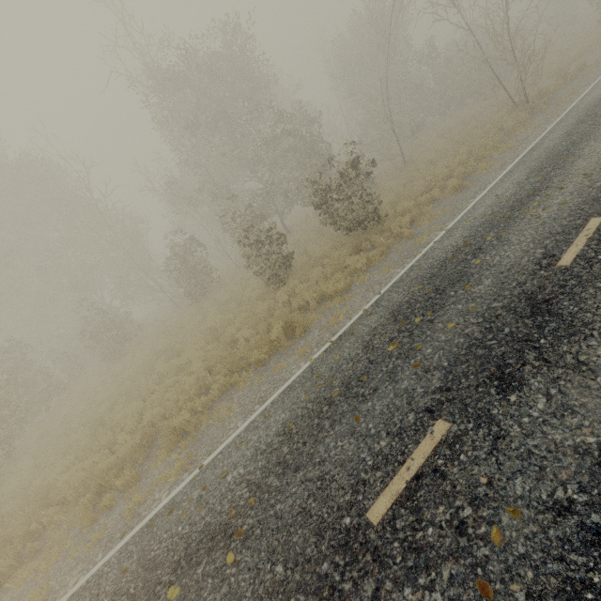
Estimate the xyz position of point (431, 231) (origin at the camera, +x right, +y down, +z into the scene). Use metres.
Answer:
(4.21, -2.22, 9.66)

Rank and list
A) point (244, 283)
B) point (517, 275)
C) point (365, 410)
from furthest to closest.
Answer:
point (244, 283) → point (517, 275) → point (365, 410)

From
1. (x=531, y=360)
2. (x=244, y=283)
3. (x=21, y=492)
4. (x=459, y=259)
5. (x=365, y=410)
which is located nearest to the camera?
(x=531, y=360)

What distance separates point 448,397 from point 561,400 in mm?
1200

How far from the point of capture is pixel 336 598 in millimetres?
3004

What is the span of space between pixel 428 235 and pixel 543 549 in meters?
8.62

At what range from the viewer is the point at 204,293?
2178 centimetres

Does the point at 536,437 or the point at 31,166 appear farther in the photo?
the point at 31,166

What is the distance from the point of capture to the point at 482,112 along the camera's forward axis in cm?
2370

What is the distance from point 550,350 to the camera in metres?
3.91

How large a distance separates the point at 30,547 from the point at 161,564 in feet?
17.7

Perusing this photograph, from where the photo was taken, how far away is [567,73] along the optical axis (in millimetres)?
17375

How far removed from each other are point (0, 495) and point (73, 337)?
17.4 m

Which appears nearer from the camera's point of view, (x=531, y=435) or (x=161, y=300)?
(x=531, y=435)

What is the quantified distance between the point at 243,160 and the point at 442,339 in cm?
2052

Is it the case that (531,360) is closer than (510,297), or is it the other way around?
(531,360)

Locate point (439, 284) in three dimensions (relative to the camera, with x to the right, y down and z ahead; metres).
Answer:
(3.07, -0.36, 6.66)

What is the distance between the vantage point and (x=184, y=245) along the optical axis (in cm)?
2131

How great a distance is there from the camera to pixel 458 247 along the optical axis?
7.55 m

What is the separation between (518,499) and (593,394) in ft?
4.72

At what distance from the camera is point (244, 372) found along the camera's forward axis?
28.1 ft

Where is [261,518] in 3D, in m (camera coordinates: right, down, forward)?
(-0.55, 3.08, 4.23)

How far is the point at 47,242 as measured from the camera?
25.1 m
